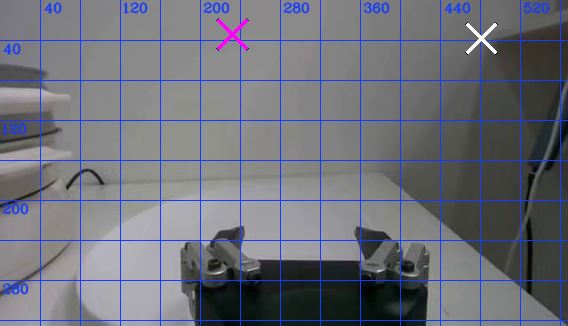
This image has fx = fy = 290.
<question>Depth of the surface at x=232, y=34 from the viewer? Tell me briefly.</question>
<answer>The distance from the camera to the surface at x=232, y=34 is 22.4 in.</answer>
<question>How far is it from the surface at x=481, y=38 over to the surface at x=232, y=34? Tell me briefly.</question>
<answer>A string stretched from the surface at x=481, y=38 to the surface at x=232, y=34 would measure 19.8 in.</answer>
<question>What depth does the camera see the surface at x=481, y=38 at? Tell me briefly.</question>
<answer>The surface at x=481, y=38 is at a depth of 22.9 in.</answer>
